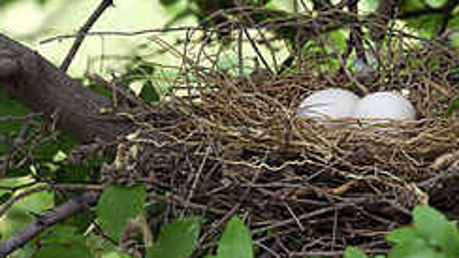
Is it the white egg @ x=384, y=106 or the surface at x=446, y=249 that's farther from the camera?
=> white egg @ x=384, y=106
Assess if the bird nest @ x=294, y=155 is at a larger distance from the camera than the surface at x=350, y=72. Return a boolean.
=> false
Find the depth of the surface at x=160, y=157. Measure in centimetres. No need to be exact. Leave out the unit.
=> 82
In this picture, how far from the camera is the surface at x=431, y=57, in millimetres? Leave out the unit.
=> 974
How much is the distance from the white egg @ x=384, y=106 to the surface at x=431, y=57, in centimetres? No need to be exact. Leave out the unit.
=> 9
